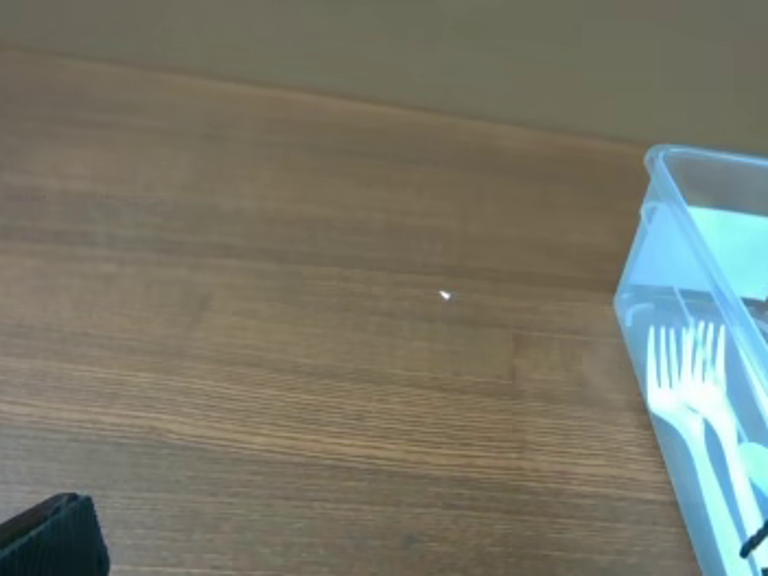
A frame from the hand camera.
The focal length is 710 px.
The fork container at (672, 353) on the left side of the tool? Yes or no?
no
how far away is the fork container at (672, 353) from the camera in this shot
I'd estimate 33.7 cm.
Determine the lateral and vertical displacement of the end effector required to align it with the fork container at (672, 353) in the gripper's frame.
You'd move 10.9 cm right and 10.8 cm down.
